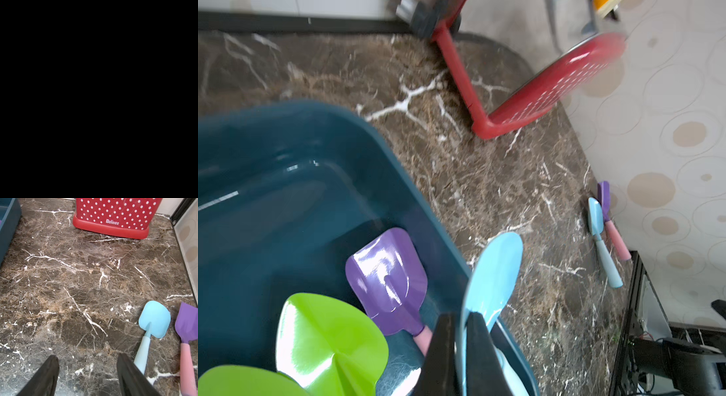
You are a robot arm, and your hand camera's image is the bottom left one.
Prompt: Robot, is the loose blue shovel at (154, 318) under 100 mm from your finger tips?
(a) Yes
(b) No
Response: (b) No

Prompt: How much do the fingers need to go left or right to get in line with the loose purple shovel at (190, 323)?
(a) 261 mm to the right
(b) 261 mm to the left
Response: (a) 261 mm to the right

Prompt: Depth of the loose purple shovel at (190, 323) from the viewer?
(a) 455 mm
(b) 285 mm
Response: (b) 285 mm

